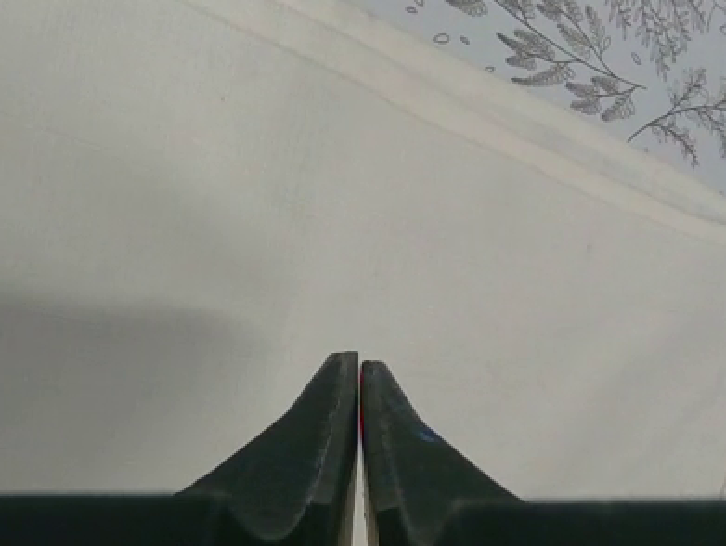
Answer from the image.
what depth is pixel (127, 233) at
16.2 centimeters
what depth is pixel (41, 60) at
14.9 centimeters
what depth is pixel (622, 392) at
27.4 centimeters
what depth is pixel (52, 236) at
15.3 centimeters
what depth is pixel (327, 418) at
10.6 centimeters
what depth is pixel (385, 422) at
10.3 centimeters
